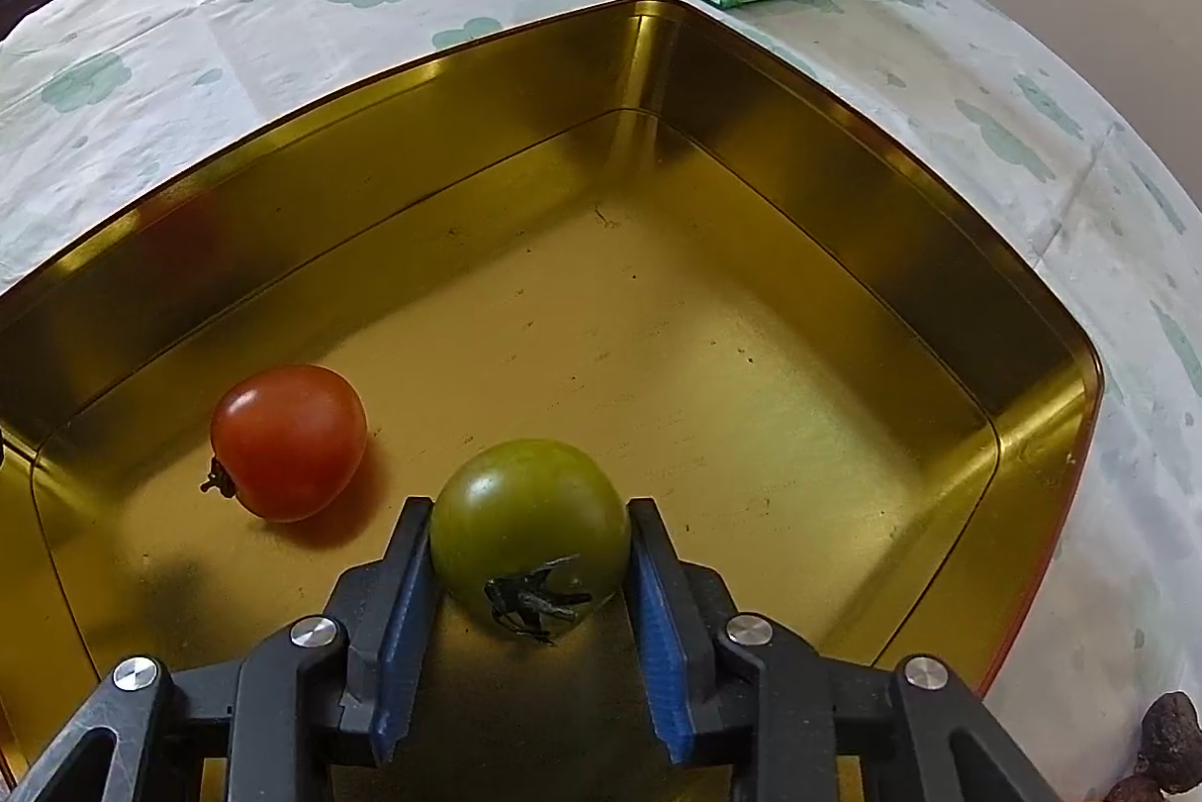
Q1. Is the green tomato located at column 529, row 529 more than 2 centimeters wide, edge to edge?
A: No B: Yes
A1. B

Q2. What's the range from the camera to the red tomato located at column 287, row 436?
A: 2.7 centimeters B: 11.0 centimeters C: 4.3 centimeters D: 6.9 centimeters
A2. B

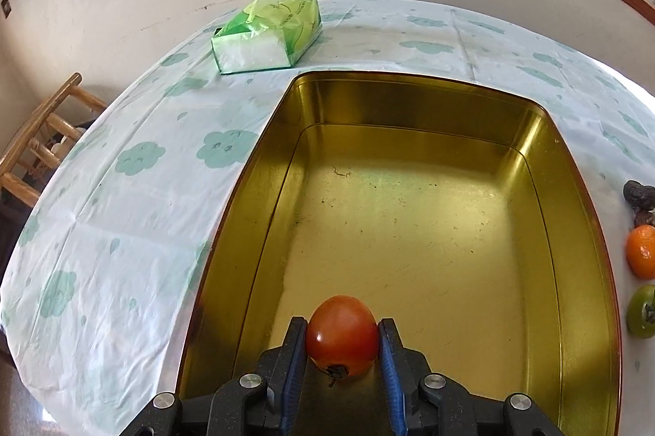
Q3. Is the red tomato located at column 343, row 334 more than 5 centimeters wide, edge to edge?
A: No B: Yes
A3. A

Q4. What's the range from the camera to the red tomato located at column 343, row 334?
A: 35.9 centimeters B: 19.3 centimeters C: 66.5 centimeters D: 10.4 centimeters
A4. D

